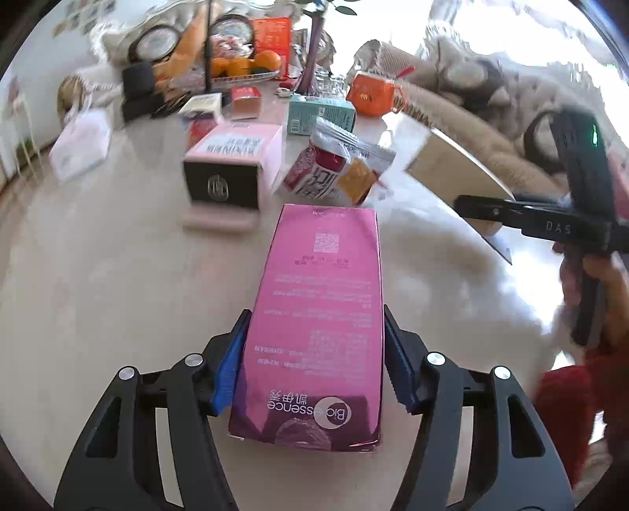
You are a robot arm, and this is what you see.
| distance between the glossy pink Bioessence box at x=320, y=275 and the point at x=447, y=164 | 15 cm |
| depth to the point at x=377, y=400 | 8 cm |
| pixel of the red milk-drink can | not in this picture |
